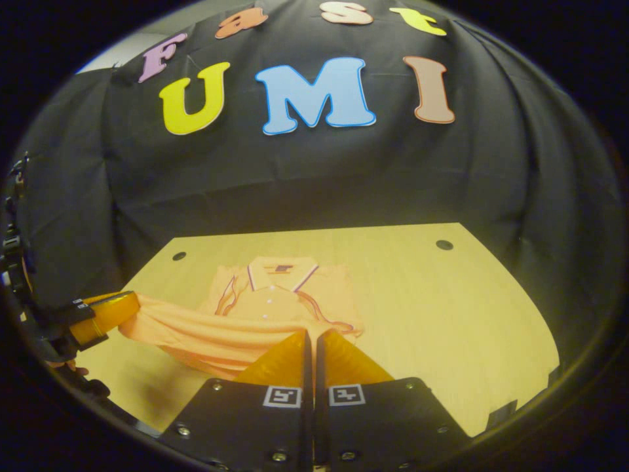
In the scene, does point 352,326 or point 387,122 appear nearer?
point 352,326

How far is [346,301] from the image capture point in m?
0.364

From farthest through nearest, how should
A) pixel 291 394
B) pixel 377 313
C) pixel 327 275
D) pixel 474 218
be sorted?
pixel 474 218 > pixel 327 275 > pixel 377 313 > pixel 291 394

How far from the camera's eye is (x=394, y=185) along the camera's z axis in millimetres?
585

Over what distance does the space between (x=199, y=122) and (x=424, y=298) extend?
0.828 meters

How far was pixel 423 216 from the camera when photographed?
61.8cm

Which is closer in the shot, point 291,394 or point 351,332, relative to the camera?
point 291,394

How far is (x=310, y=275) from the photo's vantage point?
0.447m

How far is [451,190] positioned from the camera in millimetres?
562

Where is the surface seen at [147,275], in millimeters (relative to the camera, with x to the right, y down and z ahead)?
(-517, 135, 484)

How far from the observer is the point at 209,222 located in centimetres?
70.0

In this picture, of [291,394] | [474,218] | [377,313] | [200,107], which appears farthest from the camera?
[474,218]

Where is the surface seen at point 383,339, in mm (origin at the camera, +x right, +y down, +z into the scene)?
(115, 193, 292)

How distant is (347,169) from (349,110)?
0.677 feet

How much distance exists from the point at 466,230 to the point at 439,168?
0.244 meters

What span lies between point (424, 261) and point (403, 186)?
0.899 ft

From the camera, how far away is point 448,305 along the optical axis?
0.327 metres

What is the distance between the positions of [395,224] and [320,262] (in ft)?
1.015

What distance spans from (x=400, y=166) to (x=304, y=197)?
31.5cm

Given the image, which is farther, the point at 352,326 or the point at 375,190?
the point at 375,190

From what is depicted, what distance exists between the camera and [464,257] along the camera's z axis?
0.441m

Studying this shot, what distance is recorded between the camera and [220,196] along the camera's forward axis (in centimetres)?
65.3

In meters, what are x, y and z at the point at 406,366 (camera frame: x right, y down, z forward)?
(0.142, 0.224, 0.238)
